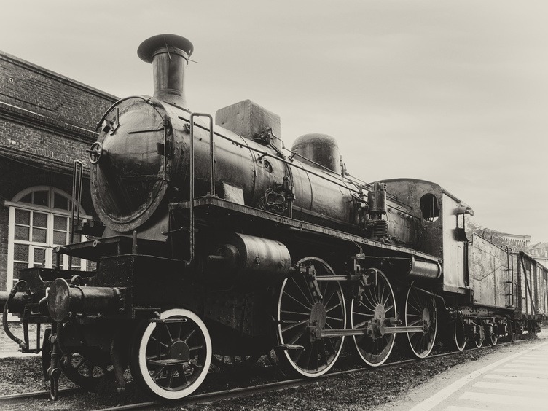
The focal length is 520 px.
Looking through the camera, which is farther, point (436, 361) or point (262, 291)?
point (436, 361)

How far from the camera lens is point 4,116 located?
9969mm

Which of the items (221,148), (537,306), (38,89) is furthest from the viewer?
(537,306)

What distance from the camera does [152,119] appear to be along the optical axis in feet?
18.0

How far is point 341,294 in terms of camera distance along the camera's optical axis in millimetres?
7236

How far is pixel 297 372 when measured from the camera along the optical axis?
6.34 metres

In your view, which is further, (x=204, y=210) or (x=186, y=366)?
(x=186, y=366)

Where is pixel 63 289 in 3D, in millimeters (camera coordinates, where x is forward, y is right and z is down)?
(4205, -1715, 684)

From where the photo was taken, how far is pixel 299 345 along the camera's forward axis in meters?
6.76

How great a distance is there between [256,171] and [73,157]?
6.29 meters

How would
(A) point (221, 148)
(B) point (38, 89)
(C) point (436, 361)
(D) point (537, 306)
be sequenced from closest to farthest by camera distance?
(A) point (221, 148) → (C) point (436, 361) → (B) point (38, 89) → (D) point (537, 306)

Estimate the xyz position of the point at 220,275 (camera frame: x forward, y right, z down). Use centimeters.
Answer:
(508, -52, 69)

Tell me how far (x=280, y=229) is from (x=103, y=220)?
2.02 m

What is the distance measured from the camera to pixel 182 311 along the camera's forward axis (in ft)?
16.3

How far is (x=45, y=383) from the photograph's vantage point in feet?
20.8

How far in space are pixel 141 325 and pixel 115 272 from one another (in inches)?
21.0

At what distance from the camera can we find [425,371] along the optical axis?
753 cm

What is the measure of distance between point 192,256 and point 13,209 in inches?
270

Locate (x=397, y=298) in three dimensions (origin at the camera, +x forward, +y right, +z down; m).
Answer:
(9.04, 2.12, 1.60)

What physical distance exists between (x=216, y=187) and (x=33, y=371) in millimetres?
4179

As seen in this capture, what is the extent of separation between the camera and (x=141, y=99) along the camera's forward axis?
5.69 meters

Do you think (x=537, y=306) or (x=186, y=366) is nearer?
(x=186, y=366)

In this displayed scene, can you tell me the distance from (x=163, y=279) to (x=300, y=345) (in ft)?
7.31
